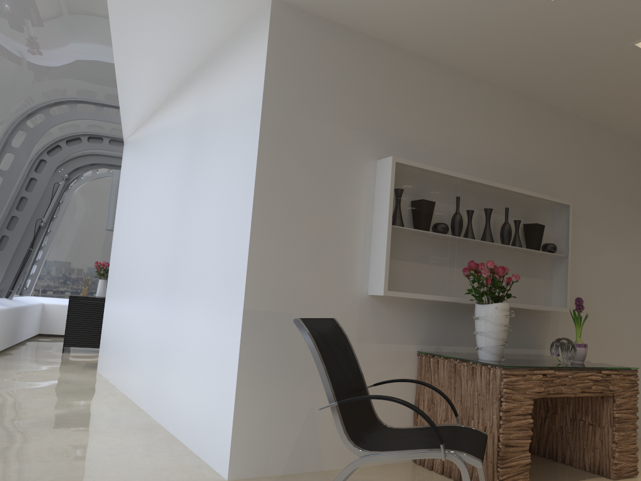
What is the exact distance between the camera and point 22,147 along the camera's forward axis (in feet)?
21.2

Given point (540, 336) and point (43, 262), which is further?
point (43, 262)

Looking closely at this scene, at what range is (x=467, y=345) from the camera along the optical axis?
4167 millimetres

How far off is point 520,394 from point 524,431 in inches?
8.6

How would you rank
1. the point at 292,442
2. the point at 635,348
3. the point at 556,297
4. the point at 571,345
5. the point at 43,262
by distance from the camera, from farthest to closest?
the point at 43,262 → the point at 635,348 → the point at 556,297 → the point at 571,345 → the point at 292,442

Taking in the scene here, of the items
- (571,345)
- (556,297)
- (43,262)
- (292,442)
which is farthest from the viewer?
(43,262)

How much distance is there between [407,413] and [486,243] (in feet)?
4.43

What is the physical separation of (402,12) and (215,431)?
112 inches

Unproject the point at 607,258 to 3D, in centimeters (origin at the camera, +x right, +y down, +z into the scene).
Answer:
(266, 17, 515)

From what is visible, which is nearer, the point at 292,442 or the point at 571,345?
the point at 292,442

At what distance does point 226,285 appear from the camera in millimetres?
3513

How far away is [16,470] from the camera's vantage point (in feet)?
9.96

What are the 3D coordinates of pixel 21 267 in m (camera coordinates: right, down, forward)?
(-4.80, 0.44, 8.92)

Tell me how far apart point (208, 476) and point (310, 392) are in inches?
30.0

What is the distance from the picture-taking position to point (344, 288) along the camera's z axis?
11.9 ft

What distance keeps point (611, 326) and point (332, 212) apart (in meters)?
3.17

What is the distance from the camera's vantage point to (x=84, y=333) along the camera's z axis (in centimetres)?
842

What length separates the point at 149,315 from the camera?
5.02 m

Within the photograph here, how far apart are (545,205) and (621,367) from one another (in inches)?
53.2

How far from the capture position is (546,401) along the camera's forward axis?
427cm

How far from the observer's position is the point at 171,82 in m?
5.01

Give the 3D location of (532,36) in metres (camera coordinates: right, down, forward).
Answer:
(1.41, -1.36, 3.69)

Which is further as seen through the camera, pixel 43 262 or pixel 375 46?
pixel 43 262
